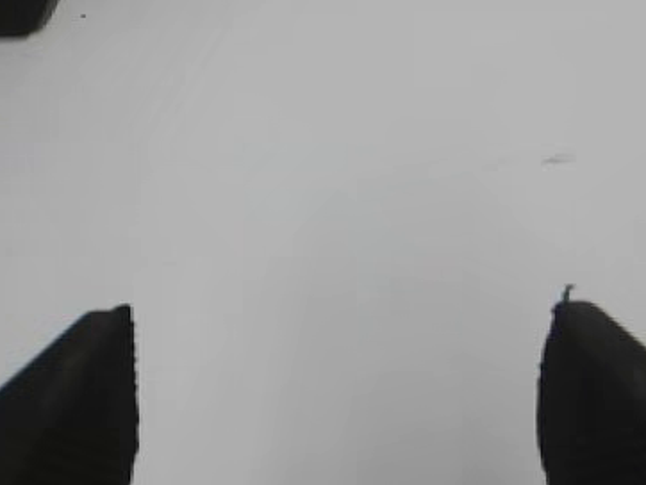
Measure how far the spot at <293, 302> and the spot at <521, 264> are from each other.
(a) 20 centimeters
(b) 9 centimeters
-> b
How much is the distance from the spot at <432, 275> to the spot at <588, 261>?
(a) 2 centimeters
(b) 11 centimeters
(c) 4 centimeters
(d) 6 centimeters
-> d
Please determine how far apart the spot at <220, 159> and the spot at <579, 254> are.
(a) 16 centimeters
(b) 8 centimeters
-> a
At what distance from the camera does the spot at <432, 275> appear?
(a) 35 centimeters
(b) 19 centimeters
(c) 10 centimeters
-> a
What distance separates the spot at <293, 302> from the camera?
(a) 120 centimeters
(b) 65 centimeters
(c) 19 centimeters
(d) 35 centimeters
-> d
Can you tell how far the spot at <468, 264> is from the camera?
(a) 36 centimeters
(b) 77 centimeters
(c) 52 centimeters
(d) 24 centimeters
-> a
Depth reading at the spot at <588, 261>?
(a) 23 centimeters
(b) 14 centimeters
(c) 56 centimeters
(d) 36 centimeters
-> d
